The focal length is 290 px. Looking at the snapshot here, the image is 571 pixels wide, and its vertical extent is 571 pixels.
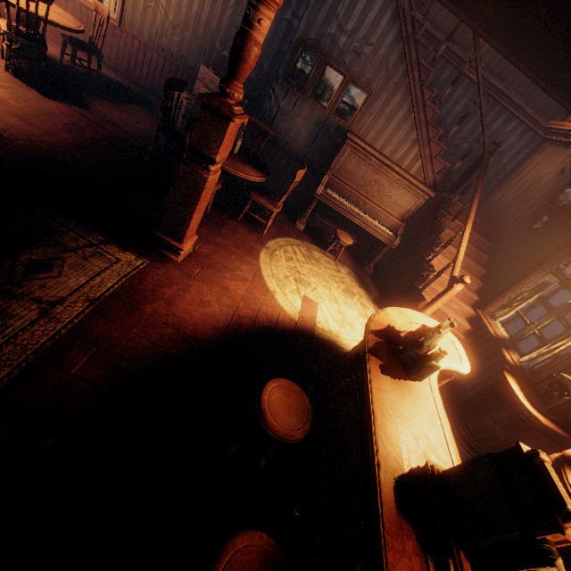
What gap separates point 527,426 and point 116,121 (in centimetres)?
721

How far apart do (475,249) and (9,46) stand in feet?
27.0

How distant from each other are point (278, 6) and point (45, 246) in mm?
2686

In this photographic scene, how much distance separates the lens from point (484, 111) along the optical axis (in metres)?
5.00

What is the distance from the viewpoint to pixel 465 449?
3.40m

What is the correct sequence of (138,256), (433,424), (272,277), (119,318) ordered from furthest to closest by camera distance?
1. (272,277)
2. (138,256)
3. (119,318)
4. (433,424)

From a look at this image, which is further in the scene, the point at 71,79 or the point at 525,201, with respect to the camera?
the point at 525,201

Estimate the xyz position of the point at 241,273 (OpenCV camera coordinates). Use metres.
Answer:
(-0.58, -0.16, 3.72)

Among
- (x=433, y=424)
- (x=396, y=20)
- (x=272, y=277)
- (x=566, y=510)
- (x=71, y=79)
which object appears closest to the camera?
(x=566, y=510)

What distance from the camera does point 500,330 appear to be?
4.61 meters

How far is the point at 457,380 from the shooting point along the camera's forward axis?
4.69 metres

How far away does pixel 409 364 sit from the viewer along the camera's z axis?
2.28m

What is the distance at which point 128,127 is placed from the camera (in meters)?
4.98

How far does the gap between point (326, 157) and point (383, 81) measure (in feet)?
5.09

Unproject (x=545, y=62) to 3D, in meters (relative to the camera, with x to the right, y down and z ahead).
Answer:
(3.62, -3.11, 3.98)

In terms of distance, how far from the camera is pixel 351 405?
212 centimetres

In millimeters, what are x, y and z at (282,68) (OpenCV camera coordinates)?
(-57, -3980, 5230)

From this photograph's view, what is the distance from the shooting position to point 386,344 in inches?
94.0

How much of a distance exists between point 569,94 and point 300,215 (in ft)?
14.9

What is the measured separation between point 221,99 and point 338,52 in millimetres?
3893

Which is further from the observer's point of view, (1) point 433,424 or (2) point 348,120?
(2) point 348,120

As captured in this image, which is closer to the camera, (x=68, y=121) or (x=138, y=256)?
(x=138, y=256)

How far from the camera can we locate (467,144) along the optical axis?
21.1ft
